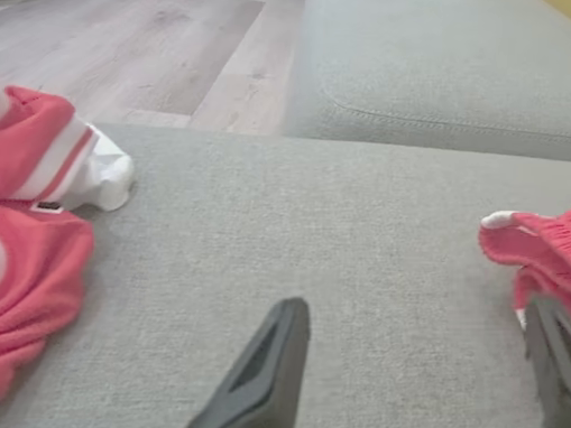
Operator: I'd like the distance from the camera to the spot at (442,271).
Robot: 27.6 centimetres
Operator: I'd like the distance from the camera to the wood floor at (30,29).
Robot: 186.0 centimetres
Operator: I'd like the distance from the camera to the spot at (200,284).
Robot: 27.0 centimetres
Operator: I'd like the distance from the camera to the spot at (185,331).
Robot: 24.3 centimetres
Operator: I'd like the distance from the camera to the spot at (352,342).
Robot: 23.5 centimetres
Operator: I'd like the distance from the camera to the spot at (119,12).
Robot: 209.6 centimetres
